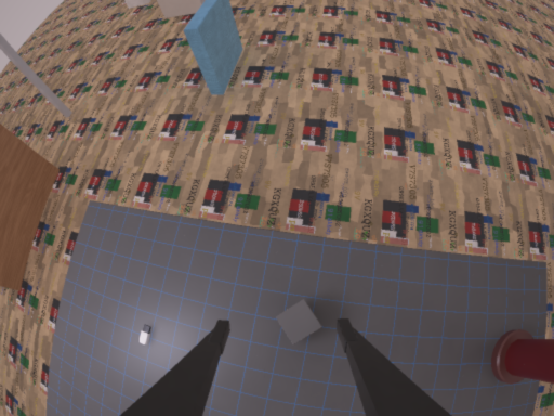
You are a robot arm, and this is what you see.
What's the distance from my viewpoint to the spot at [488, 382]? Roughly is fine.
Looking through the camera, the spot at [488, 382] is about 306 millimetres away.
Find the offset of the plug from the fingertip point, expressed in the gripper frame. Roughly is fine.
I can touch the plug with my fingertips by moving 220 millimetres to the left, 161 millimetres down and 221 millimetres forward.
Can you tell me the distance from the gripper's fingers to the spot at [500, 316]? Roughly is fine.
The gap between the jaw tips and the spot at [500, 316] is about 416 millimetres.
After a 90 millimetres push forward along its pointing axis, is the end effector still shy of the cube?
Yes.
